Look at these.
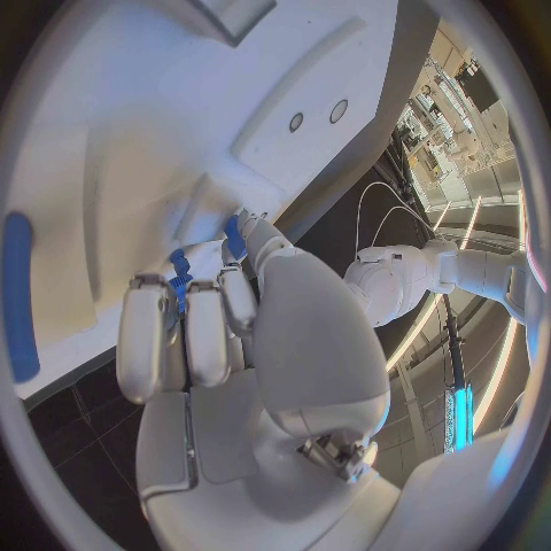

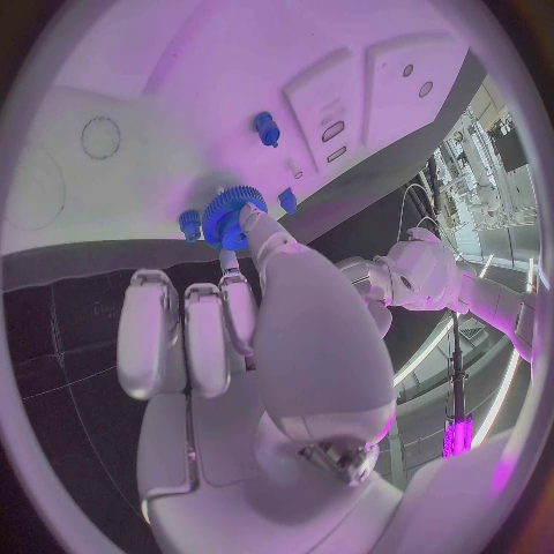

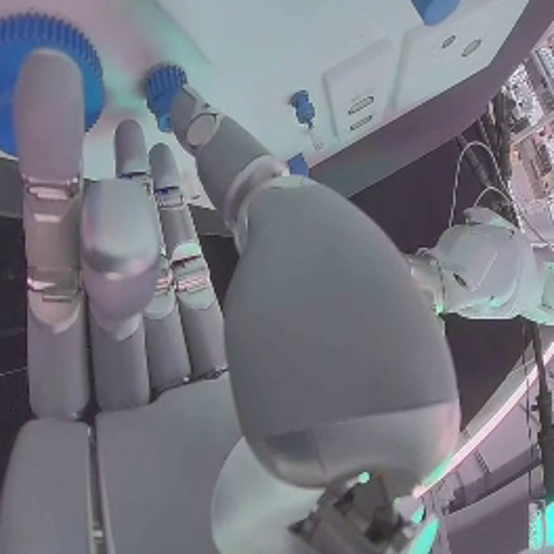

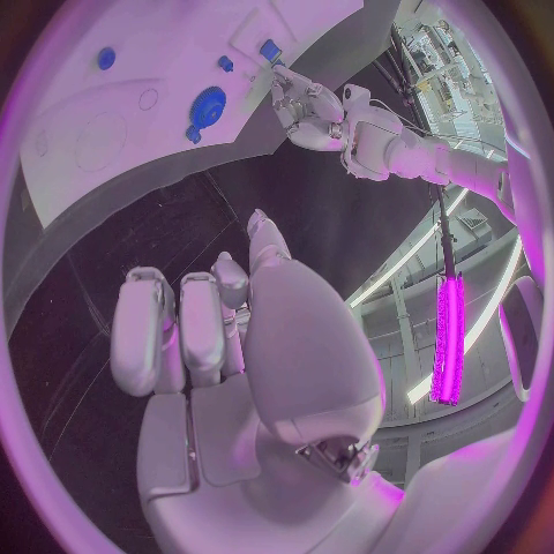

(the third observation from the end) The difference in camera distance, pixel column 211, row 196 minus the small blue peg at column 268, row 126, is 5 cm.
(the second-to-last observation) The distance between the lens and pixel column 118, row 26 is 8 cm.
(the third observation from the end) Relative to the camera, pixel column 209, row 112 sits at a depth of 7 cm.
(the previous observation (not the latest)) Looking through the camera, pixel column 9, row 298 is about 51 cm away.
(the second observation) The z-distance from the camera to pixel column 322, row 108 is 9 cm.
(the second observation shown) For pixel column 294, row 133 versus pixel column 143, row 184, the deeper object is pixel column 294, row 133.
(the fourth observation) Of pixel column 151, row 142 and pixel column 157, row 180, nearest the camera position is pixel column 151, row 142.
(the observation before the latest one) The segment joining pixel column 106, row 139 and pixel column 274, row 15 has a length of 11 cm.
